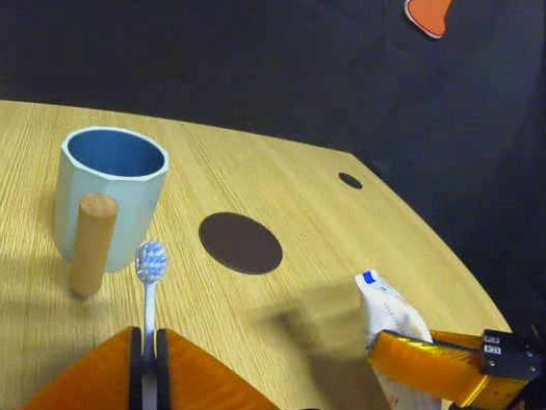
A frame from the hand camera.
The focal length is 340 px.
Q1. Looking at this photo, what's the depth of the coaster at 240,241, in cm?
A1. Around 35.7 cm

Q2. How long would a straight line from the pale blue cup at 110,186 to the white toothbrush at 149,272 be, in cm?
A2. Around 7.6 cm

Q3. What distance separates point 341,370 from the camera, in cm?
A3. Around 28.0 cm

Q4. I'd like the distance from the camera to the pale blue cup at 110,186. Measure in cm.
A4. Around 18.9 cm

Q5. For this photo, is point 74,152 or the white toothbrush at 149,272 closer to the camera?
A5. The white toothbrush at 149,272

